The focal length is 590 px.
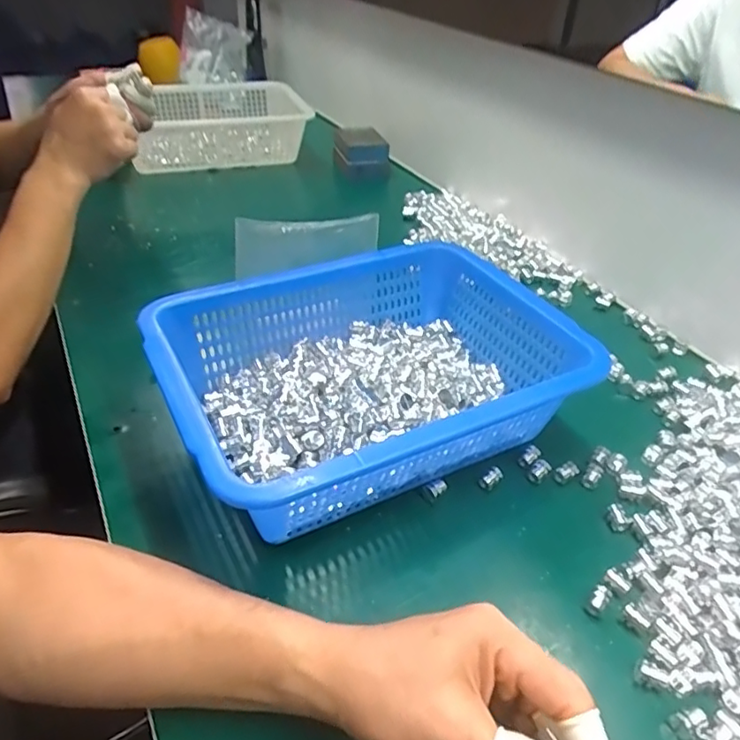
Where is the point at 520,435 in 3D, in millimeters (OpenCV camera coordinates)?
(119, 52, 464)

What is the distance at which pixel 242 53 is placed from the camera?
1.26m

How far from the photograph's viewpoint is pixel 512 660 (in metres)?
0.26

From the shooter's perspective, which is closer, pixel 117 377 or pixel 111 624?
pixel 111 624

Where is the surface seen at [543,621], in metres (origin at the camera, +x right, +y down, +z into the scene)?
(0.110, 0.160, 0.374)

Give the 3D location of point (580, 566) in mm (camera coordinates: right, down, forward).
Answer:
(143, 134, 400)

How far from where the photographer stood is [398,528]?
42.5cm

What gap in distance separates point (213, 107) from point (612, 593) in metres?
1.00

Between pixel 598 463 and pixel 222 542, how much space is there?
29.3cm

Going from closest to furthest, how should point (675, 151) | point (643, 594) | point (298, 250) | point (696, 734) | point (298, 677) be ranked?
point (298, 677) < point (696, 734) < point (643, 594) < point (298, 250) < point (675, 151)

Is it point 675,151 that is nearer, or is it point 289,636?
point 289,636

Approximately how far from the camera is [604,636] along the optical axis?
36.4 centimetres

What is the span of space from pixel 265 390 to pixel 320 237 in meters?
0.15

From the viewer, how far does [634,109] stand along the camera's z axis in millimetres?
677

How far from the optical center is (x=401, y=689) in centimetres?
26.0

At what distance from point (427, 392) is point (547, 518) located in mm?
132

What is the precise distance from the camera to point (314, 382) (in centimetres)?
45.9

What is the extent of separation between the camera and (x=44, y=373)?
580 millimetres

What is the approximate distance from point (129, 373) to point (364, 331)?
0.21m

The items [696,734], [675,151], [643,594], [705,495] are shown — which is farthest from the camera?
[675,151]

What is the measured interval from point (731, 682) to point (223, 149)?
0.89 meters

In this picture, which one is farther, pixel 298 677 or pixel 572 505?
pixel 572 505

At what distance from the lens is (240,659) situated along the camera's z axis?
0.919 ft
